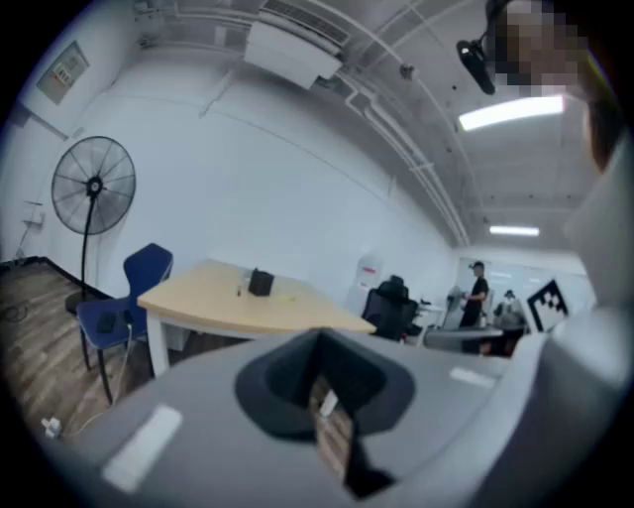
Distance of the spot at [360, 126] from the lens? 173.6 centimeters.
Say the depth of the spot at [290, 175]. 138.1 centimeters, roughly.
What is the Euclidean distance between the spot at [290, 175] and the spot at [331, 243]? My estimate is 85.3 centimeters.
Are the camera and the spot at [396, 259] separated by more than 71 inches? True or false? True.
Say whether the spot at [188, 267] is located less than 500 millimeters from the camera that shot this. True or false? False.
